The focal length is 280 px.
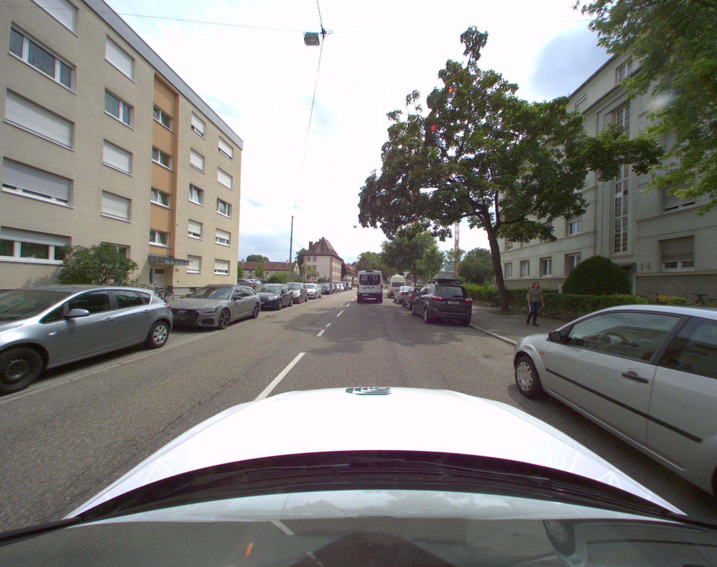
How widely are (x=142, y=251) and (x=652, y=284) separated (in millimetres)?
29766

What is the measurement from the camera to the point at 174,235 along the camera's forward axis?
20397 mm

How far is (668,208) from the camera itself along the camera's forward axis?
47.5ft

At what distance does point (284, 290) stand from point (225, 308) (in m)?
7.17

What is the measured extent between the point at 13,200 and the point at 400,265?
126ft

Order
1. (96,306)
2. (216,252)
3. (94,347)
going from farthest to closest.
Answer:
(216,252) → (96,306) → (94,347)

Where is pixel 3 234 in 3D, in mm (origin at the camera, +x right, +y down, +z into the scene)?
(-14287, -1939, 11473)

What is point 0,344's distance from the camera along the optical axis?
3924mm

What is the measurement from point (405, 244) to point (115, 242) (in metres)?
32.5

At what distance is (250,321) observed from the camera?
1161 cm

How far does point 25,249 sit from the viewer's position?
40.9ft

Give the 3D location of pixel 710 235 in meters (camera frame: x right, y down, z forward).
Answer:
(15.91, -2.14, 12.14)

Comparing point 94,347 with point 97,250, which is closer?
point 94,347

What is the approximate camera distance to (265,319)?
12194mm

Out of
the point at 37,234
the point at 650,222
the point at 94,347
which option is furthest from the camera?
the point at 650,222

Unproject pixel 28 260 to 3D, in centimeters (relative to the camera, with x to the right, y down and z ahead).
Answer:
(-1432, -97, 1235)

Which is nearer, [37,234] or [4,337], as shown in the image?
[4,337]

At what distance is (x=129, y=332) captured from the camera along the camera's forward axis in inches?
232

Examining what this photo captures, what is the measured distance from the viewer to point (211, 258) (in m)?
24.6

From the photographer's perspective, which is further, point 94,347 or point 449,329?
point 449,329

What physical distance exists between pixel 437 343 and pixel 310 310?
10030 mm

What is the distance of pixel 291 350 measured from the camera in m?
6.39

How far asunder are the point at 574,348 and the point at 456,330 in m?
6.57
